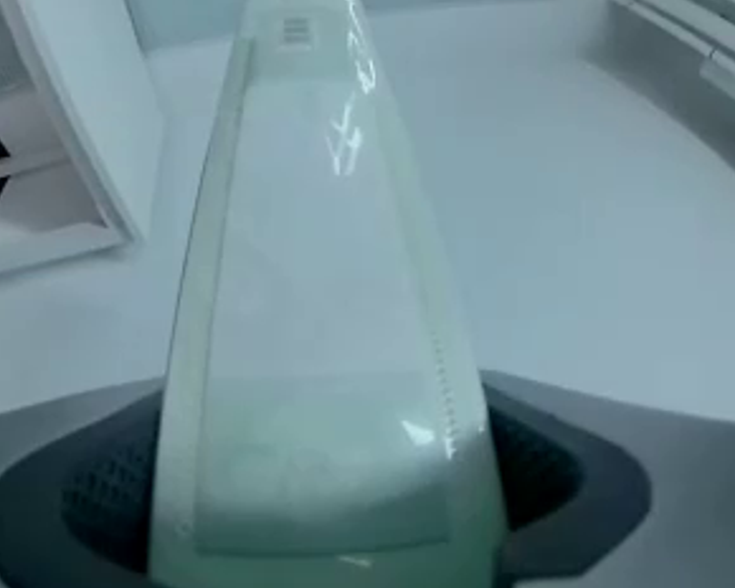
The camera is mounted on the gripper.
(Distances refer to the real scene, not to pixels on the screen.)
distance from the spot at 490,292 to the spot at 637,221: 53 cm.
distance from the spot at 591,89 to the spot at 120,323: 183 cm.
distance from the spot at 662,252 to the spot at 462,95: 84 cm.
farther from viewpoint the spot at 586,178 vs the spot at 462,95: The spot at 462,95.
depth to the spot at 120,323: 76 cm.
the spot at 637,221 depth: 96 cm.
the spot at 662,252 depth value: 91 cm.
the spot at 490,292 camera depth: 85 cm.
